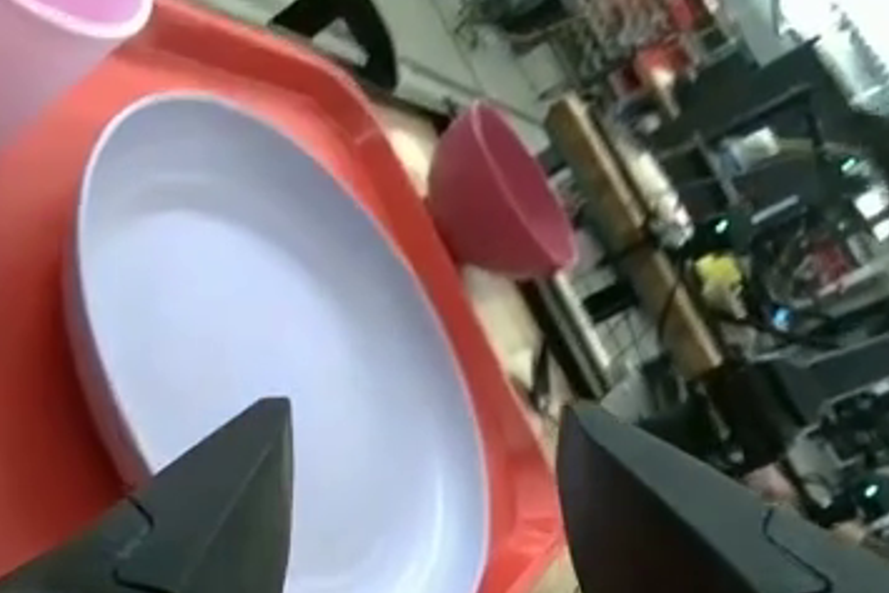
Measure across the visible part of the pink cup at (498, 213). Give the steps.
True span ≈ 12.9 cm
Edges: (449, 127), (533, 275)
Span in pixels = √((533 − 449)² + (275 − 127)²) = 170 px
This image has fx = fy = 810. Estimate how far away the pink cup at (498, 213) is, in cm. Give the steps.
Distance from the camera = focal length × true span ÷ span in pixels = 810 × 12.9 ÷ 170 = 61.5 cm
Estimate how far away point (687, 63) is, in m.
4.48
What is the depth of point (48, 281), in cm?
29.2
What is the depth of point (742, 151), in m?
3.18
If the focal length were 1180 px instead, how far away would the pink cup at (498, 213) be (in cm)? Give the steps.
Distance from the camera = focal length × true span ÷ span in pixels = 1180 × 12.9 ÷ 170 = 89.5 cm
